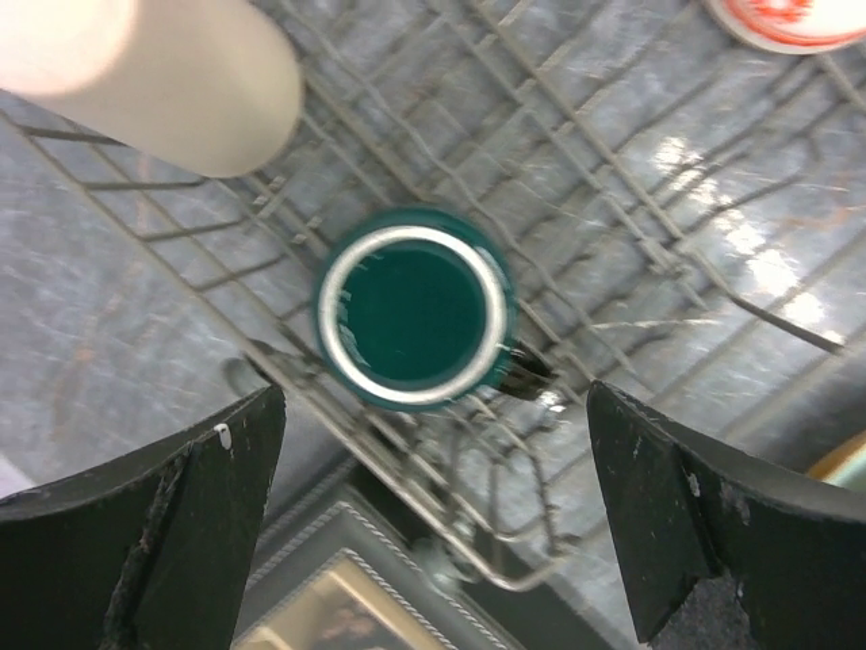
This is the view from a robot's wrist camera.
Which side of the frame should the arm head for if it wants to touch the dish rack @ (636, 152): right or left? Format: JSON
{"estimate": "right"}
If a crop mistakenly cut the part of the dish rack @ (636, 152) out of the photo, which half was kept, left or right? Format: JSON
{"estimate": "left"}
